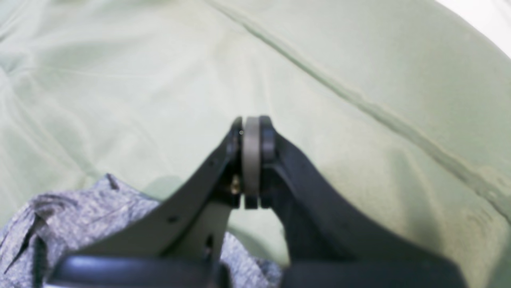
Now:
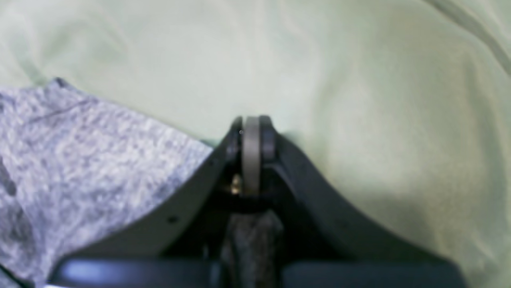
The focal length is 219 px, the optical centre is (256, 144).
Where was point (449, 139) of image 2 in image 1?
[391, 218]
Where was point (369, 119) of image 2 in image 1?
hidden
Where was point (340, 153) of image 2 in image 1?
hidden
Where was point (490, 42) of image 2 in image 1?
[418, 141]
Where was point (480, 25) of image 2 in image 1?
[410, 129]
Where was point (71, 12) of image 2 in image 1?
[111, 116]
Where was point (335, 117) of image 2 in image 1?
hidden
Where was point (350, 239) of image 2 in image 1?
on the gripper
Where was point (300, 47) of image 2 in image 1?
hidden
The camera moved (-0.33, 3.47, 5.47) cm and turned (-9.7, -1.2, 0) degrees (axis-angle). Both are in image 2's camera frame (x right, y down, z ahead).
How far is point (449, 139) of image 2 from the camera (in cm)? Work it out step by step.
In image 1: (391, 218)
Lens distortion: small
Corrected for the turn = (391, 218) rotated by (9.7, 1.2, 0) degrees = (392, 179)
Shift in x = 392 - 449 = -57 px
Pixels from centre = 392 - 256 = 136 px
Depth = (focal length · move right - pixels from centre · move ahead) / shift = (219 · (-0.33) - 136 · 5.47) / (-57) = (-72.27 - 743.92) / (-57) = -816.19 / (-57) = 14.3 cm
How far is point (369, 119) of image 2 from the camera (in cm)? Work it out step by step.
In image 1: hidden, so can't triangulate
Depth by eye ≈ 14.2 cm
